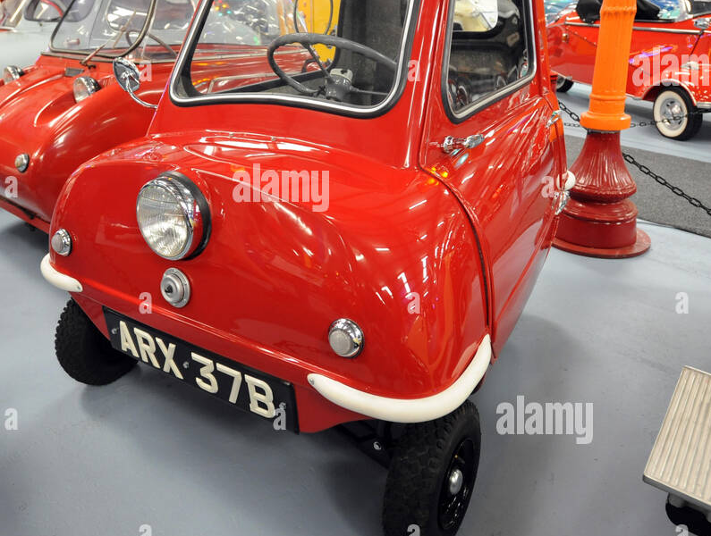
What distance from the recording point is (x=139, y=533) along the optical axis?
68.7 inches

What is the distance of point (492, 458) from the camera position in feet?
7.07

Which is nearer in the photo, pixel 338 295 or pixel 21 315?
pixel 338 295

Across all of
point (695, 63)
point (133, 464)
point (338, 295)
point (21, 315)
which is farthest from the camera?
point (695, 63)

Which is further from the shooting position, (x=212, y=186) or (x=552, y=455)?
(x=552, y=455)

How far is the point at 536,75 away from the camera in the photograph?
2.54m

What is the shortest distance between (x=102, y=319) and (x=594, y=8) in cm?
636

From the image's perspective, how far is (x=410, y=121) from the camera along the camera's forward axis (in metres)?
1.65

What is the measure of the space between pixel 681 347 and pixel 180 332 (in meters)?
2.21

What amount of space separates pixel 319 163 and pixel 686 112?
5.83m

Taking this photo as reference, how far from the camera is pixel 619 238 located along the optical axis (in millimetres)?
3708

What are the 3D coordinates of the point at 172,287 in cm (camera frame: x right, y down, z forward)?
(-50, 5, 162)

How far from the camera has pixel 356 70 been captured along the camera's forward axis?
215 cm

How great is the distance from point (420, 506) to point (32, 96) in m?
3.02

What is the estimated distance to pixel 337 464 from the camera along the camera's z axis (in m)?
2.07

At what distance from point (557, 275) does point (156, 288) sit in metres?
2.40

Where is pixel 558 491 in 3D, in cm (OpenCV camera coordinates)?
(61, 69, 204)

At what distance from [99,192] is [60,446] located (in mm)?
933

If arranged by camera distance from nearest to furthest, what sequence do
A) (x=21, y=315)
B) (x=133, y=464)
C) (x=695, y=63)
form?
1. (x=133, y=464)
2. (x=21, y=315)
3. (x=695, y=63)

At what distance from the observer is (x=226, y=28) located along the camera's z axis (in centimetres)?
265

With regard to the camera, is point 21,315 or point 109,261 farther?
point 21,315

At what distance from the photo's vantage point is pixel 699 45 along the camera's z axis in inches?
240

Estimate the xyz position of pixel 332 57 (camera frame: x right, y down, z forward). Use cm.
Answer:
(-9, -77, 222)
